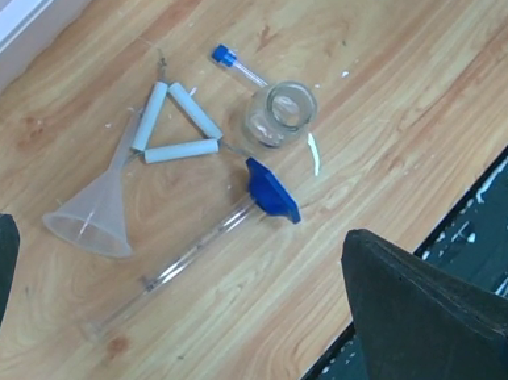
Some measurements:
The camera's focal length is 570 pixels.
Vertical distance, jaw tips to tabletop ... 28 centimeters
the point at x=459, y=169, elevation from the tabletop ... 0 centimeters
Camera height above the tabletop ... 43 centimeters
